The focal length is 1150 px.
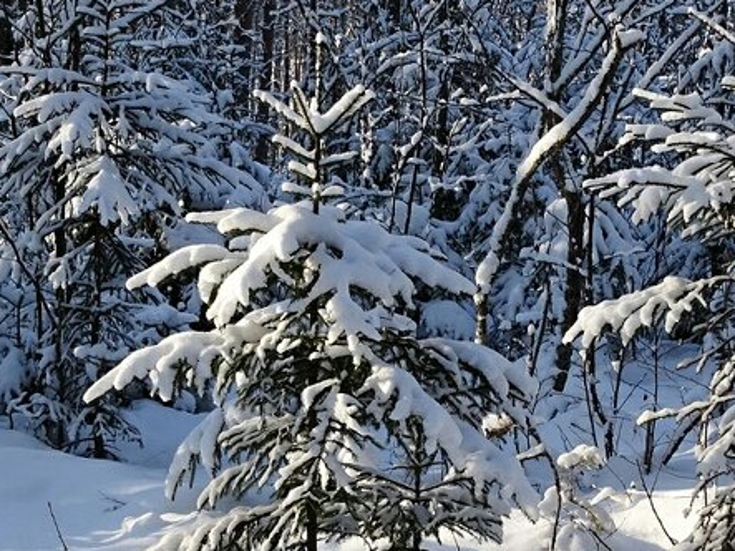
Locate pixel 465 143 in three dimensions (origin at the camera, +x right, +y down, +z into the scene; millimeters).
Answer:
(875, -1201, 10708)

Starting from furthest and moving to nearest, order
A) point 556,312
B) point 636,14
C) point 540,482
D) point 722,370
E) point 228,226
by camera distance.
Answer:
1. point 556,312
2. point 636,14
3. point 540,482
4. point 722,370
5. point 228,226

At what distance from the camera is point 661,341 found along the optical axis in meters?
13.0

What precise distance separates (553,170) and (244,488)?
13.9ft

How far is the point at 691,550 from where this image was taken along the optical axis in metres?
5.09

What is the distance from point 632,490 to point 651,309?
1.84 meters

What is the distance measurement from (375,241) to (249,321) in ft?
1.77

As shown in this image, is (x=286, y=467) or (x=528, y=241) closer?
(x=286, y=467)

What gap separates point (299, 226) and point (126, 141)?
13.3 ft

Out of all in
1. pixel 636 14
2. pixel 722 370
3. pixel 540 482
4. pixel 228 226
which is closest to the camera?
pixel 228 226

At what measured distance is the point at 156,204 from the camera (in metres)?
7.54

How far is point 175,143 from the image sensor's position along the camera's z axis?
7823 millimetres

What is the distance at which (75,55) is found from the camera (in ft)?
25.9

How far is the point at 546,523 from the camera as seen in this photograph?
225 inches

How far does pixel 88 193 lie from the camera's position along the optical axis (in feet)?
23.6

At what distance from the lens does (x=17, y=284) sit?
8.32m

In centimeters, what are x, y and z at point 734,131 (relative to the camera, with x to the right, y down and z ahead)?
(157, -61, 518)

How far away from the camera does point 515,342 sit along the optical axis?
39.9 feet

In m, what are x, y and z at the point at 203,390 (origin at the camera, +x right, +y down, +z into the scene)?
(-0.59, 0.41, 4.02)

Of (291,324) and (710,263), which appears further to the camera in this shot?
(710,263)

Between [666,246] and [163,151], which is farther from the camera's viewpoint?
[666,246]

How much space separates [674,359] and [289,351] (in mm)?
9834

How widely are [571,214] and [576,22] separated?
250 inches
